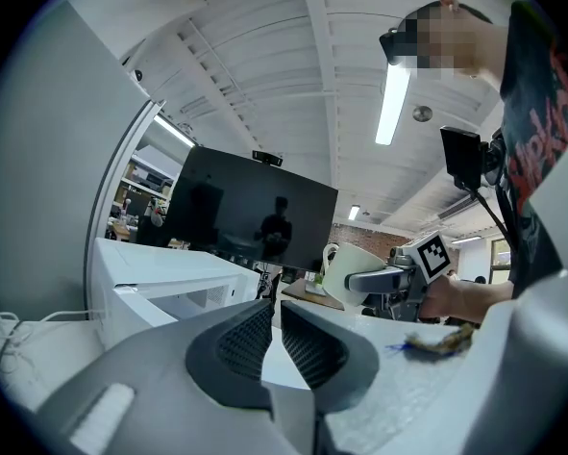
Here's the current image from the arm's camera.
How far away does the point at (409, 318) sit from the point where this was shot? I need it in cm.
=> 16.9 cm
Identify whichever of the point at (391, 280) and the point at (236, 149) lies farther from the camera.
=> the point at (236, 149)
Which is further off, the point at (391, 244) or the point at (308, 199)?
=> the point at (391, 244)
